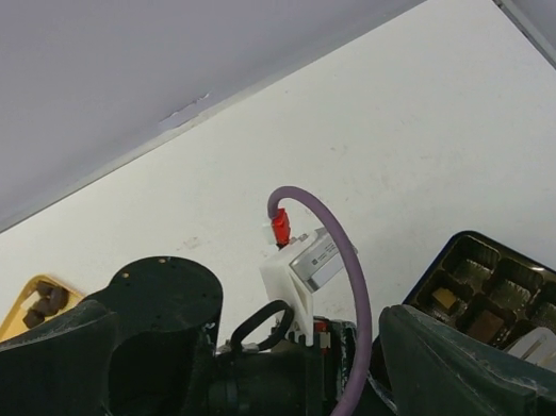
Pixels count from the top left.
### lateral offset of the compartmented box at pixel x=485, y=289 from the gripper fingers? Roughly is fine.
Right 0.23 meters.

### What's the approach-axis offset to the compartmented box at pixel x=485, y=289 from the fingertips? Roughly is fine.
0.18 meters.

